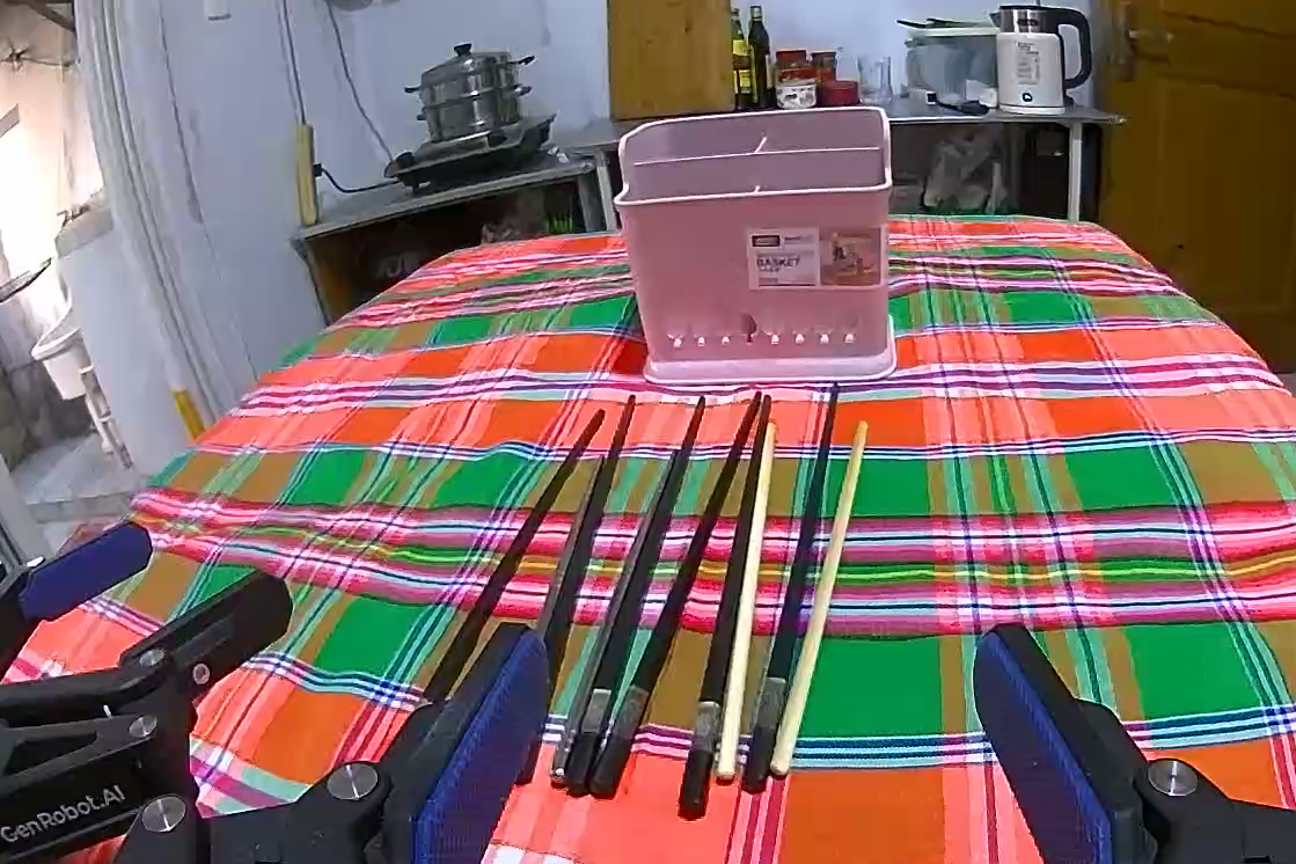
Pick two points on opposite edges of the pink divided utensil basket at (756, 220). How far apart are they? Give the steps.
Actual size: about 13.9 cm
Opposite edges: (629, 253), (886, 242)
Apparent size = sqrt((886 - 629)^2 + (253 - 242)^2) = 257 px
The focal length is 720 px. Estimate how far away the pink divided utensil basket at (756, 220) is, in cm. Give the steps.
Depth = focal length * actual size / apparent size = 720 * 13.9 / 257 = 38.9 cm
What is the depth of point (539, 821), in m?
0.188
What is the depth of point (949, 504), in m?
0.295
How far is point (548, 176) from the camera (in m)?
1.324
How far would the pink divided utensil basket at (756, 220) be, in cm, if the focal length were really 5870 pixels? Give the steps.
Depth = focal length * actual size / apparent size = 5870 * 13.9 / 257 = 317.5 cm
